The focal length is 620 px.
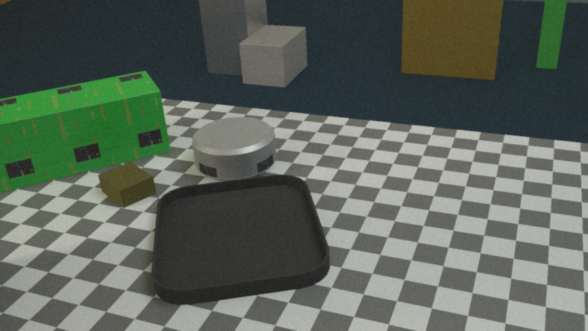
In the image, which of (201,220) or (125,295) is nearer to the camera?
(125,295)

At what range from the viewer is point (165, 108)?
2.587ft

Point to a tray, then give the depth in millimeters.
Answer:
(237, 240), 522 millimeters

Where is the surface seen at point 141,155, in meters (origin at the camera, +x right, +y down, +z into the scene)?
(-0.165, -0.011, 0.668)

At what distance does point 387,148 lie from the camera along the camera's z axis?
2.163 feet

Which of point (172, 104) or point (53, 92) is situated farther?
point (172, 104)

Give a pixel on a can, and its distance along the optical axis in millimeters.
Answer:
(234, 148), 601 millimeters

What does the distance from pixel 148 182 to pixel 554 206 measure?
0.37 meters

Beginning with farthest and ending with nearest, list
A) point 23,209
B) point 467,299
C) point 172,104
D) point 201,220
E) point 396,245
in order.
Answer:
point 172,104 > point 23,209 > point 201,220 > point 396,245 > point 467,299

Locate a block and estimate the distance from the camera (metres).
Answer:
[127, 184], 0.583 metres

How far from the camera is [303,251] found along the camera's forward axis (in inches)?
19.83

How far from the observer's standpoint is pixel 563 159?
2.024 ft

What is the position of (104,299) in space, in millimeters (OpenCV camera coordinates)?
(-144, 101, 470)

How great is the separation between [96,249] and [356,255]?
0.22m

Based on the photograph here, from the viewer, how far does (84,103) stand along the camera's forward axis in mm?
627

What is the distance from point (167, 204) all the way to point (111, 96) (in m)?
0.14

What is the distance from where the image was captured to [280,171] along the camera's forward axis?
2.064ft

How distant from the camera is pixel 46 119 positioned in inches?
24.04

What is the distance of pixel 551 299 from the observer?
0.44 m

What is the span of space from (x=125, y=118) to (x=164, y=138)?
0.05 meters
